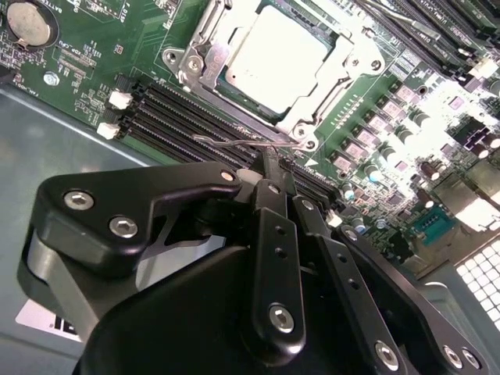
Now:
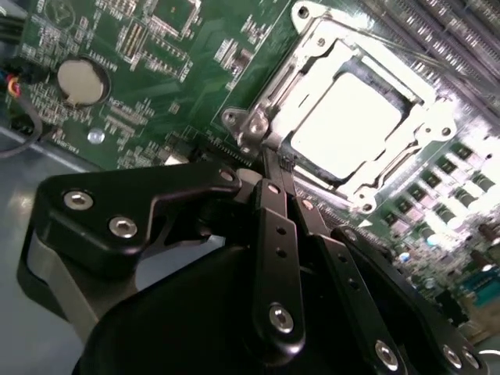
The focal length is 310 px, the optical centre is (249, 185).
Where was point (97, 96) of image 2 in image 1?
[45, 38]
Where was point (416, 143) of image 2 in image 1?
[348, 78]
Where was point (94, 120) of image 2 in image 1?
[48, 63]
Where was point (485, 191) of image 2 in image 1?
[419, 125]
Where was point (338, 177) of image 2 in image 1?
[276, 113]
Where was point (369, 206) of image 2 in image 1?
[313, 144]
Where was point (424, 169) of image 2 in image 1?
[360, 104]
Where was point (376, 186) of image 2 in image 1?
[314, 123]
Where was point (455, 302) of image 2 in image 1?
[404, 241]
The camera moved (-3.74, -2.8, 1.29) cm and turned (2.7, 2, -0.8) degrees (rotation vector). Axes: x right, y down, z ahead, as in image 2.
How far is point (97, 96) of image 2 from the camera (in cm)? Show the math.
Same point in image 1: (45, 38)
Lens distortion: small
Corrected for the turn = (45, 38) rotated by (-2.7, -2, 0.8) degrees = (36, 49)
Disparity in x = 36 - 97 = -61 px
Pixels from centre = 36 - 249 = -213 px
Depth = (focal length · move right - pixels from centre · move ahead) / disparity = (310 · (-3.74) - (-213) · 1.29) / (-61) = (-1159.4 - (-274.77)) / (-61) = -884.63 / (-61) = 14.5 cm
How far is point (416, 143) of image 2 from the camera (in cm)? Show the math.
Same point in image 1: (348, 78)
Lens distortion: small
Corrected for the turn = (348, 78) rotated by (-2.7, -2, 0.8) degrees = (336, 96)
Disparity in x = 336 - 416 = -80 px
Pixels from centre = 336 - 249 = 87 px
Depth = (focal length · move right - pixels from centre · move ahead) / disparity = (310 · (-3.74) - 87 · 1.29) / (-80) = (-1159.4 - 112.23) / (-80) = -1271.63 / (-80) = 15.9 cm
